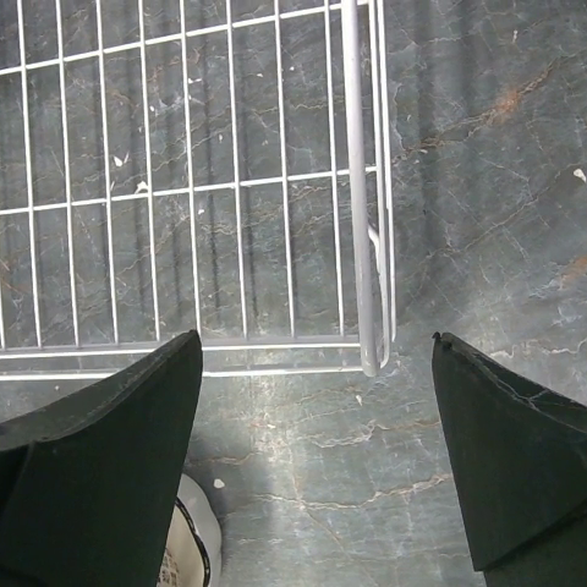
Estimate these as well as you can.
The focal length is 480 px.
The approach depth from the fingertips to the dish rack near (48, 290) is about 5.3 inches.
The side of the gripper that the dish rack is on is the left.
